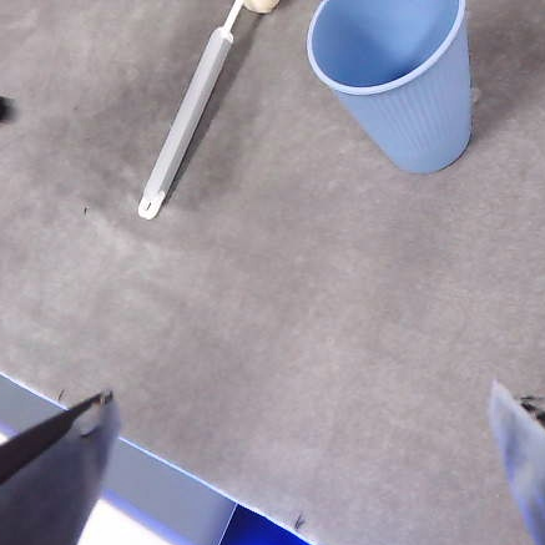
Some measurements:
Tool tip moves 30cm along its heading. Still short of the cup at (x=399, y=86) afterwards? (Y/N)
N
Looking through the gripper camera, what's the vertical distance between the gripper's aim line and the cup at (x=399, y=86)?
Move 6.9cm up.
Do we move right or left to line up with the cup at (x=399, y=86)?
The answer is right.
